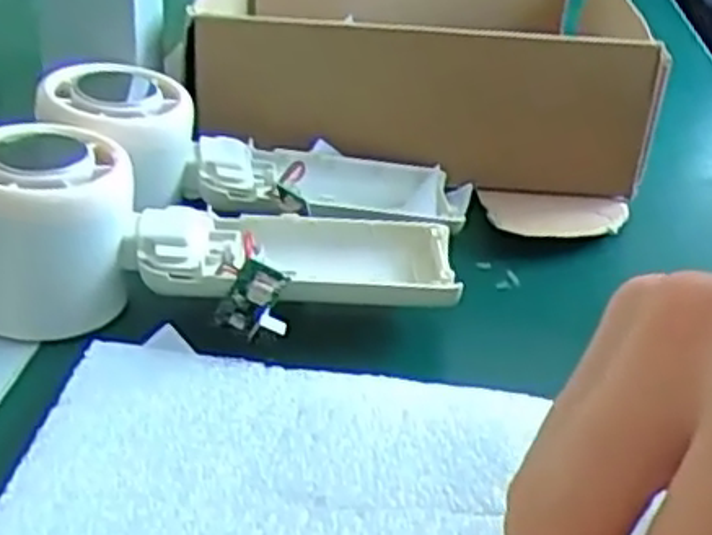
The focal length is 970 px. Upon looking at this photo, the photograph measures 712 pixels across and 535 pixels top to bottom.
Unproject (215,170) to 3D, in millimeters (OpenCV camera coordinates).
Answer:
(-54, -37, 372)

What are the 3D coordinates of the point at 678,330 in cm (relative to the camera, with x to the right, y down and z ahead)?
(5.5, 1.1, 16.3)

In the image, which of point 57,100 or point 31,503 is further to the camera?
point 57,100

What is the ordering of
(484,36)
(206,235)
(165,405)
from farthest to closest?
(484,36)
(206,235)
(165,405)

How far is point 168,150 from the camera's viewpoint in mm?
360

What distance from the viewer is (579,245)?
39.3 centimetres

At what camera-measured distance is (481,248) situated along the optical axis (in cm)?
38.7

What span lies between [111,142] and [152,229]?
3.2 centimetres

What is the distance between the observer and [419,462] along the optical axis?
0.265 m

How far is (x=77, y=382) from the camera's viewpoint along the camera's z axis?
0.927 feet

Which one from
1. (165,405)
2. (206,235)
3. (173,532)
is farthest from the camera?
(206,235)

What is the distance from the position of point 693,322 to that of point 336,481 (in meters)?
0.124

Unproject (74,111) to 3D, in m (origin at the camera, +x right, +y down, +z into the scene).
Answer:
(-0.099, -0.055, 0.342)

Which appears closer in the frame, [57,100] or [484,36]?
[57,100]

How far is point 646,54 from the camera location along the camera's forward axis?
405mm

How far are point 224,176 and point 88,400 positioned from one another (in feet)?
0.398

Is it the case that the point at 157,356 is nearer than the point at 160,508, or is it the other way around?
the point at 160,508

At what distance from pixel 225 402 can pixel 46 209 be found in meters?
0.081

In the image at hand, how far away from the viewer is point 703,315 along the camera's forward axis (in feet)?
0.528

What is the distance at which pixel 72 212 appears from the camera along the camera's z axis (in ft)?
0.983

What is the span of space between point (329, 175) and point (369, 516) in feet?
0.630

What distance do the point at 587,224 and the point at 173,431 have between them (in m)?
0.203

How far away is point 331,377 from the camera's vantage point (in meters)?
0.294
